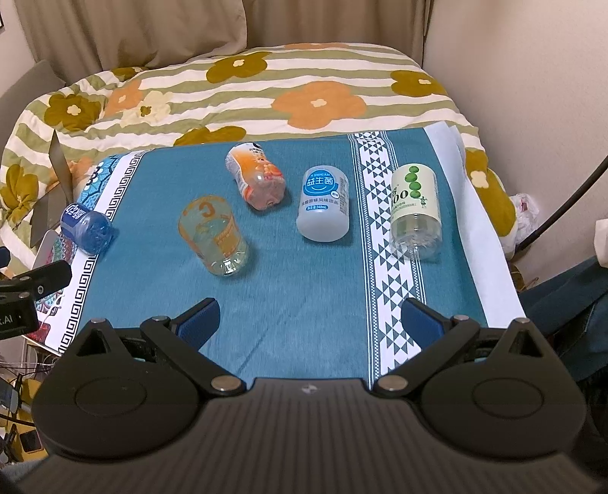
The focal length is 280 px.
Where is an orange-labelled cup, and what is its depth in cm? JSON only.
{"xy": [257, 181], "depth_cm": 33.8}
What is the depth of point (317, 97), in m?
0.852
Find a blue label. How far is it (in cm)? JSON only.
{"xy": [323, 208], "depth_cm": 30.5}
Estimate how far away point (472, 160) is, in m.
0.568
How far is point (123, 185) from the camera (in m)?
0.432
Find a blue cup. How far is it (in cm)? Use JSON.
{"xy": [86, 228], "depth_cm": 31.6}
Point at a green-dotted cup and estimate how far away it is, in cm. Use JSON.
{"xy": [414, 211], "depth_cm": 29.5}
